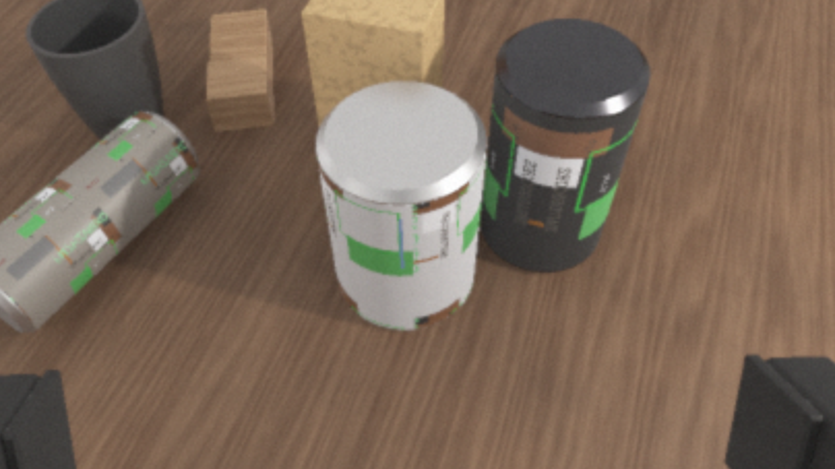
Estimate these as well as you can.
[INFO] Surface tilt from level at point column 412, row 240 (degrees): 90°
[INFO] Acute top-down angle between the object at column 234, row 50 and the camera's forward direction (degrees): 8°
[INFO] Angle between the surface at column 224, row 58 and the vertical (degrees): 90°
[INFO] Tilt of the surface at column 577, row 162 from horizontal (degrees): 90°
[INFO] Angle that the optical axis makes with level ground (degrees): 53°
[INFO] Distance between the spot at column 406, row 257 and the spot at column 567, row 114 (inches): 4 in
